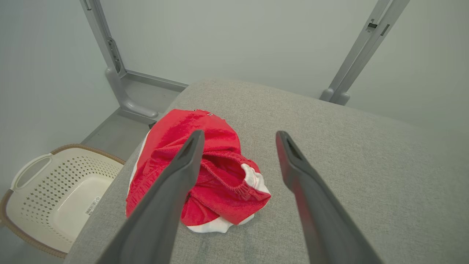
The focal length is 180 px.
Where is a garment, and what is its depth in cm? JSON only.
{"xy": [215, 172], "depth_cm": 19.3}
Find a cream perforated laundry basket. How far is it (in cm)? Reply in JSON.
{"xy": [55, 190], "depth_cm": 53.1}
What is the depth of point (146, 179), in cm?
20.2
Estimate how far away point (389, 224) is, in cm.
25.0
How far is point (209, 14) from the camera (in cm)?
64.0
